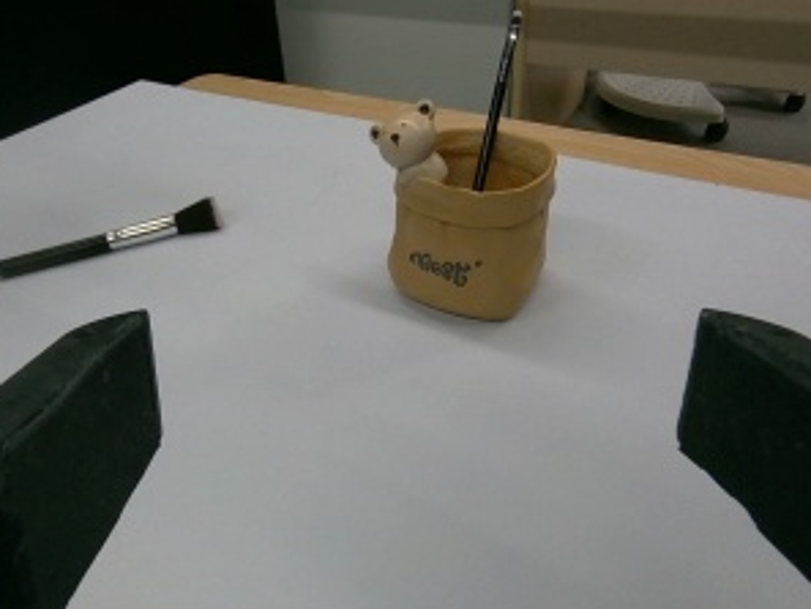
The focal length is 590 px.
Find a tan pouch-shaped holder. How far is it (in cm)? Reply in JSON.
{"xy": [471, 228], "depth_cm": 27.2}
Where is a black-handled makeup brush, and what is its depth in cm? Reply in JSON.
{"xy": [110, 238], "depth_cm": 39.2}
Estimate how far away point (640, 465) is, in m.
0.234
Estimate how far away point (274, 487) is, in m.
0.242
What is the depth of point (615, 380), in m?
0.269
